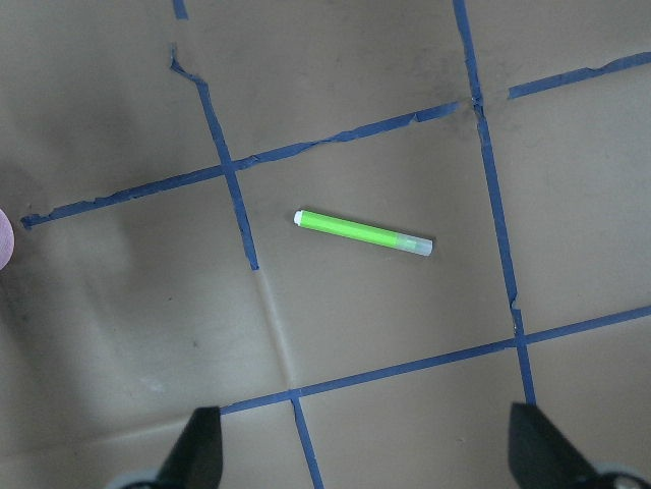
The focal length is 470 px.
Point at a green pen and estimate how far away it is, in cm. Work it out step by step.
Pixel: (308, 219)
Edges: (294, 216), (432, 248)
Size in pixels = √((432 - 294)² + (248 - 216)²) = 142 px
Real size ≈ 13.4 cm
Depth = focal length × real size / size in pixels = 470 × 13.4 / 142 = 44.4 cm
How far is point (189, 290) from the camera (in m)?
0.468
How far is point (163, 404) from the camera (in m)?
0.493
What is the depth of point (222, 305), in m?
0.470
